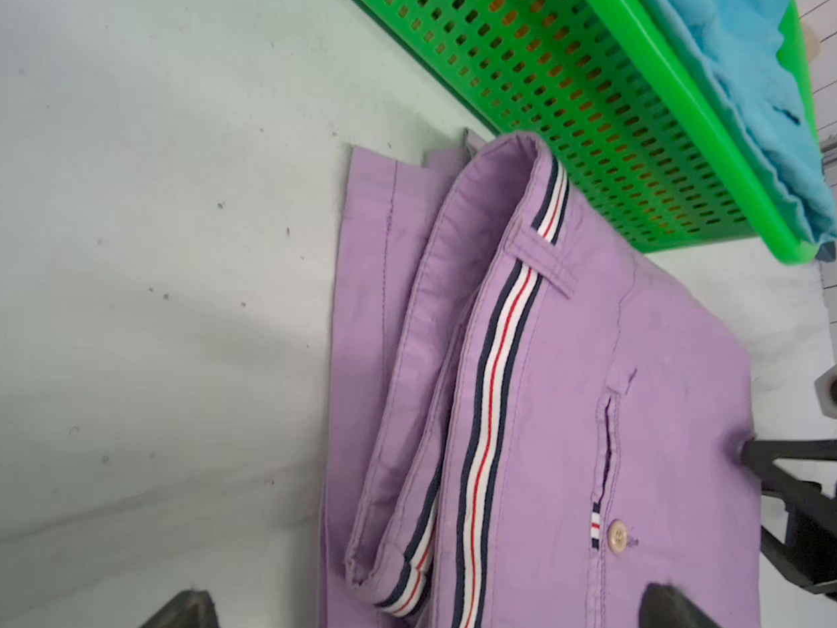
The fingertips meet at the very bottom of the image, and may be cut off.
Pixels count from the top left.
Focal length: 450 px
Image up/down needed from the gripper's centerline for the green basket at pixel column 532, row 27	up
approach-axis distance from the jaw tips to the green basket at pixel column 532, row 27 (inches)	6.5
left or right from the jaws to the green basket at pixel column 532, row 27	right
